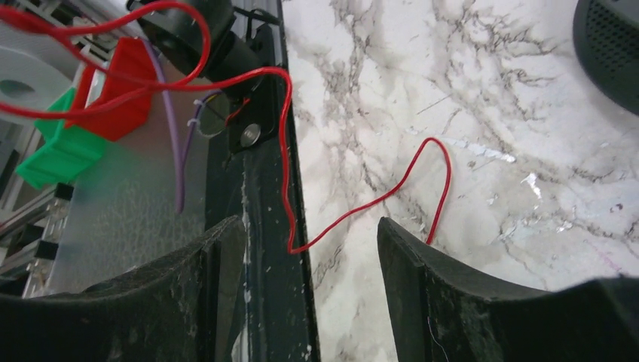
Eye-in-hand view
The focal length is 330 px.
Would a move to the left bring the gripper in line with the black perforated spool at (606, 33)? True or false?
false
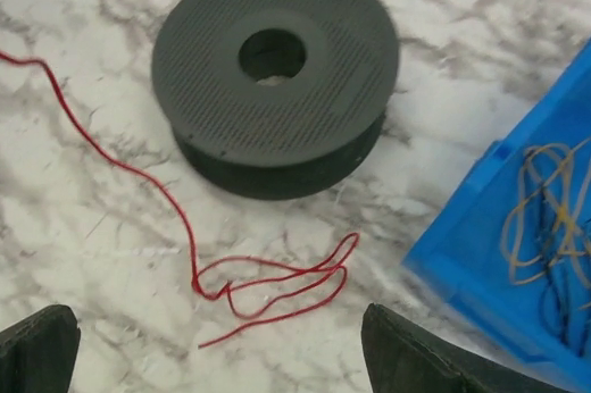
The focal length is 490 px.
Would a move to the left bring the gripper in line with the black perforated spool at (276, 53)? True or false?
false
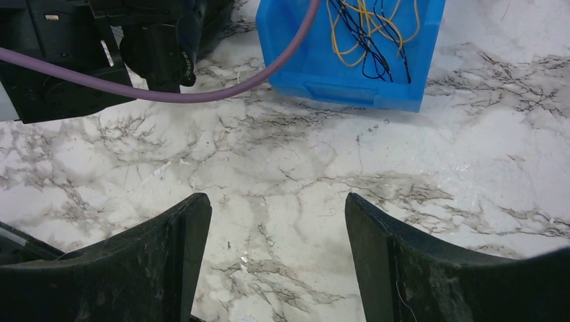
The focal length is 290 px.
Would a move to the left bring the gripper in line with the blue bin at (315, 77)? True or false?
false
